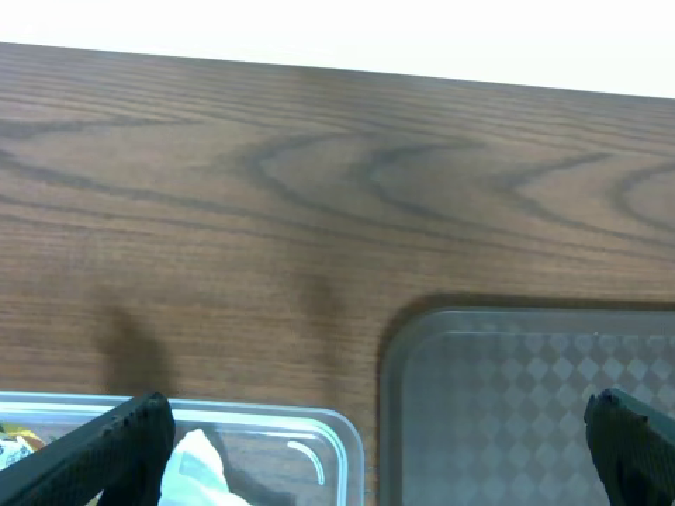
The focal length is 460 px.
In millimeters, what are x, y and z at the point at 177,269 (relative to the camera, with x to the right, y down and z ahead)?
(-107, 11, 322)

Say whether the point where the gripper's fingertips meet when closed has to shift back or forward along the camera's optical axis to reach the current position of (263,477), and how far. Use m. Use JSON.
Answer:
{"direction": "forward", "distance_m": 0.176}

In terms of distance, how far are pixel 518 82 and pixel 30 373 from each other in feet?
1.371

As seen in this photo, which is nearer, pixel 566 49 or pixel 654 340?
pixel 654 340

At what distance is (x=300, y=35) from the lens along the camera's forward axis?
14.35 inches

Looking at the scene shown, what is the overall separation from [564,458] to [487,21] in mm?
310

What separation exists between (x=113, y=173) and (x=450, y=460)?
30.6cm

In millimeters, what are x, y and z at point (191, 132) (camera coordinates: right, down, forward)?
(-110, -92, 363)

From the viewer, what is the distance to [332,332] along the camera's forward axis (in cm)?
30.3

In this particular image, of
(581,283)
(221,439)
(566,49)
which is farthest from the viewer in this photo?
(566,49)

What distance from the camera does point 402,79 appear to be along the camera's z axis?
38.3 centimetres

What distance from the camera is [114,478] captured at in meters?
0.081

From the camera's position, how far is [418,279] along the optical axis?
316mm

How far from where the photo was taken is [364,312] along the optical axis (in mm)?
308

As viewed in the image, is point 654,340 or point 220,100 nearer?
point 654,340

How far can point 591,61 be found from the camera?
0.353 metres

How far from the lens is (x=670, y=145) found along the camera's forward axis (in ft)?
1.171

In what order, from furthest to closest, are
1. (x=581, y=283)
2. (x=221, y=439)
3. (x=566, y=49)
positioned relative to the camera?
1. (x=566, y=49)
2. (x=581, y=283)
3. (x=221, y=439)

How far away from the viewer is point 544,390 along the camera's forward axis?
285 millimetres

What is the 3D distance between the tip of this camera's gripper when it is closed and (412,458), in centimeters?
20.3

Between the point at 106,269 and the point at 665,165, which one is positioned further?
the point at 665,165

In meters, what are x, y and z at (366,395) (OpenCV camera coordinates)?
(0.019, 0.090, 0.288)

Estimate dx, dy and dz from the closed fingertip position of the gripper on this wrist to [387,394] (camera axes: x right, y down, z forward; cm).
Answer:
(2.3, 5.5, 19.0)

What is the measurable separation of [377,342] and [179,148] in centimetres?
20.8

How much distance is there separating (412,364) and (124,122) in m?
0.283

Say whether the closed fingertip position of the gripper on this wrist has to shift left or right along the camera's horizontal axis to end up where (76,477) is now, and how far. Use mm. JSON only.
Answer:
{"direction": "left", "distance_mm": 47}

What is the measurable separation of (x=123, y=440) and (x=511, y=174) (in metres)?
0.331
